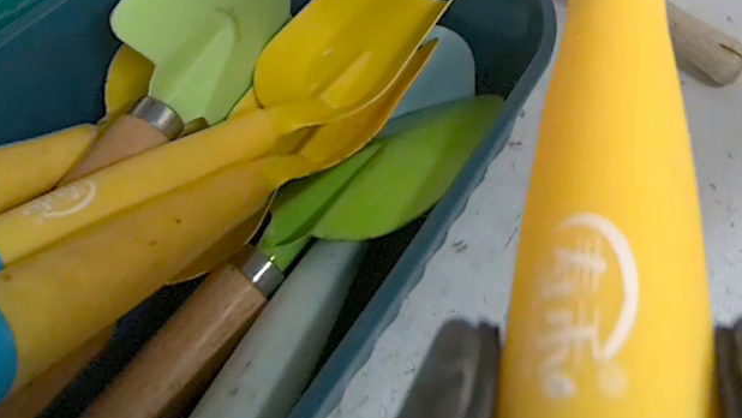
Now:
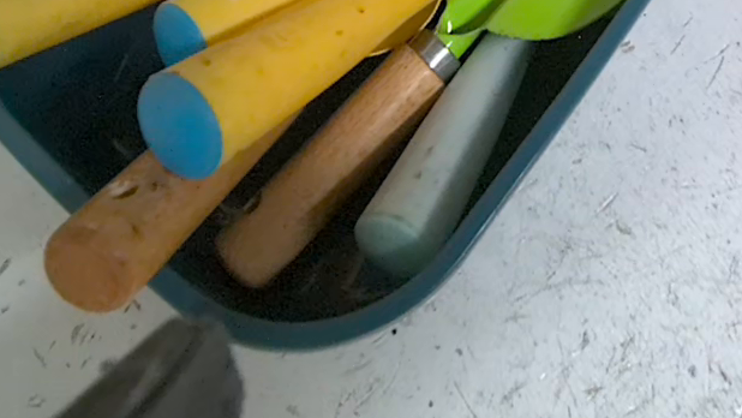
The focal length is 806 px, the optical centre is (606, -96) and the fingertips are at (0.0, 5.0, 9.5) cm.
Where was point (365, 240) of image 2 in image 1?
out of view
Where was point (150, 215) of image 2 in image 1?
out of view
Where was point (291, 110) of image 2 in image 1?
[98, 329]
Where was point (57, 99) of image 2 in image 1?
out of view
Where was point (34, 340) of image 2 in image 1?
out of view
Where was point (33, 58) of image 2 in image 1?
out of view
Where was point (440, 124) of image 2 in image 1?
[260, 337]
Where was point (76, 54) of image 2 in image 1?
out of view
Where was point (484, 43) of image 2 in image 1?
[310, 252]
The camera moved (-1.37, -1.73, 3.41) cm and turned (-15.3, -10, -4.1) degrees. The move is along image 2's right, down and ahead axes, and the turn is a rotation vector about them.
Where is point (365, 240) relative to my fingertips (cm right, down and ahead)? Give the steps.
Match in image 1: out of view, so can't triangulate
Depth ≈ 22.5 cm
Right of the camera ≈ -6.7 cm
Down from the camera ≈ 8.8 cm
Offset = (right, down, depth) − fingertips = (-6.7, 8.8, 22.5) − (0.0, 5.0, 9.5) = (-6.7, 3.8, 13.0) cm
Between the fingers? no
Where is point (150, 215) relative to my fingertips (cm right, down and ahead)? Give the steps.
Match in image 1: out of view, so can't triangulate
Depth ≈ 18.4 cm
Right of the camera ≈ -10.4 cm
Down from the camera ≈ 6.7 cm
Offset = (right, down, depth) − fingertips = (-10.4, 6.7, 18.4) − (0.0, 5.0, 9.5) = (-10.4, 1.7, 8.9) cm
Between the fingers? no
